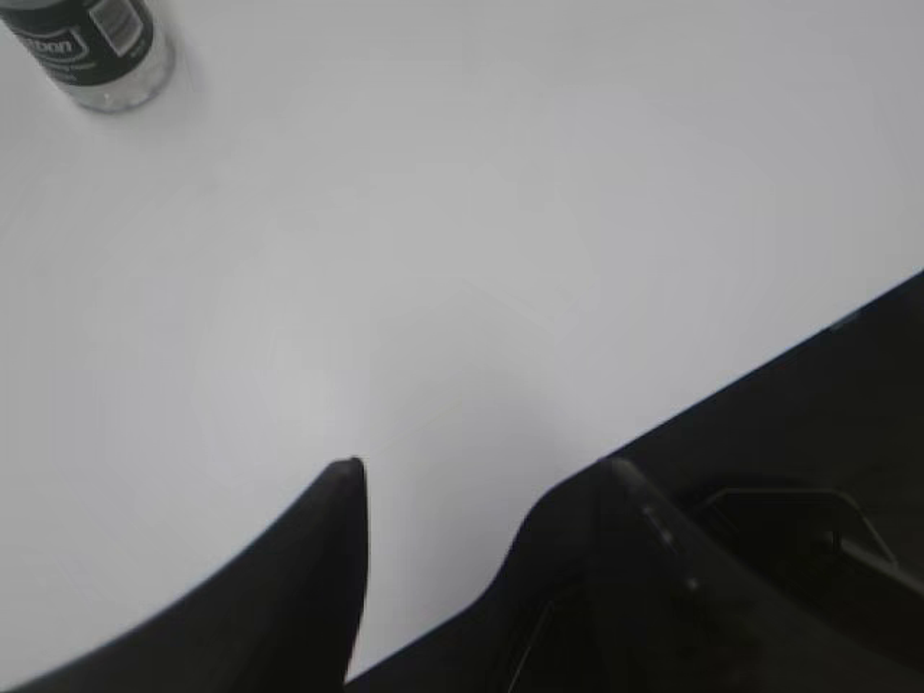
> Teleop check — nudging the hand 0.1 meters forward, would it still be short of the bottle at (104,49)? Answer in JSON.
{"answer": true}
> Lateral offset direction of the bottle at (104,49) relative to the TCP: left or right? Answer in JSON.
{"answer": "left"}
